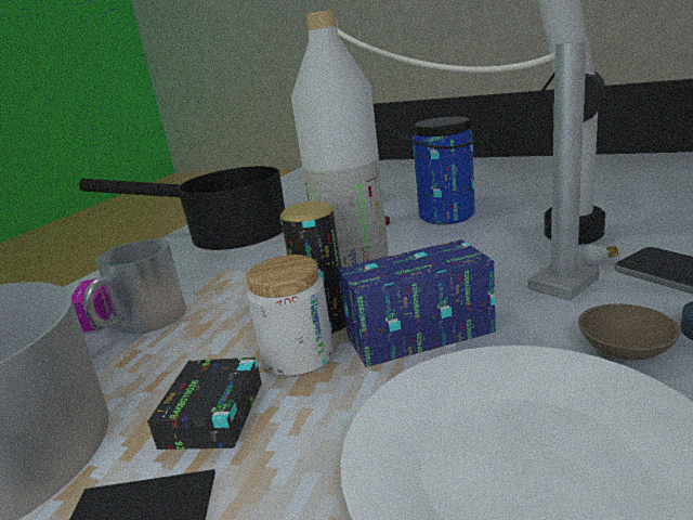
please estimate depth for point x=642, y=337
(Unit: millimetres) A rough figure will do.
=> ~476 mm
How far into the scene is the bowl at x=628, y=330, counting from the camera? (Unit: millimetres) A rough figure will do.
=> ~487 mm
Tell me how far into the scene point x=197, y=248 sits, measured from the camera. (Unit: millimetres) A rough figure will do.
=> ~871 mm
What distance separates the box at x=206, y=404 from the camera? (Unit: millimetres) A rough figure will do.
=> ~422 mm
Quick check: how far is the box at x=206, y=404 from point x=75, y=421? (Unit: millimetres) A rough figure will do.
=> ~99 mm
Need depth of the bulb at x=598, y=254 from the camera. (Unit: millimetres) A rough figure will do.
=> ~617 mm
Is point x=520, y=334 less than 700 mm away from where the picture was taken? Answer yes or no.
=> Yes
between point x=485, y=398 and point x=384, y=177 which is further from camera
=> Point x=384, y=177
